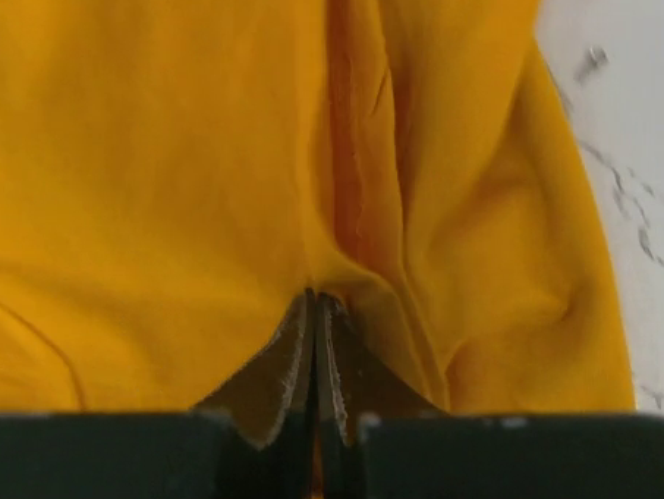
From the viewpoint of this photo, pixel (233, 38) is 5.7 inches away.
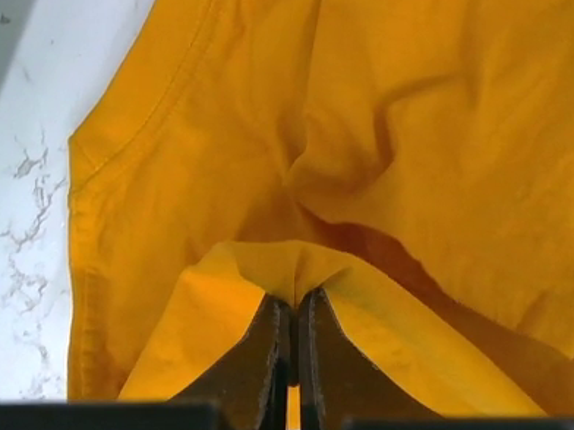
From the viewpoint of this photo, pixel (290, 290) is 5.6 inches away.
